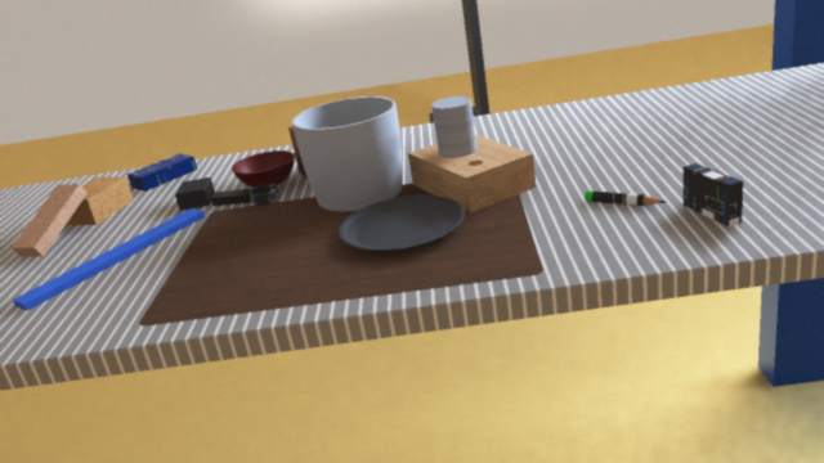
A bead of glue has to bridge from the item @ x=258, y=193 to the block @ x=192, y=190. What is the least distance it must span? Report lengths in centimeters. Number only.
7
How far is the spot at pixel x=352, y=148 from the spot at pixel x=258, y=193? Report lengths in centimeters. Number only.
21
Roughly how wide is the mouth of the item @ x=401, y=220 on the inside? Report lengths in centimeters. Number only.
14
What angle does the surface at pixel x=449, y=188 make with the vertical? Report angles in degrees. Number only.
0
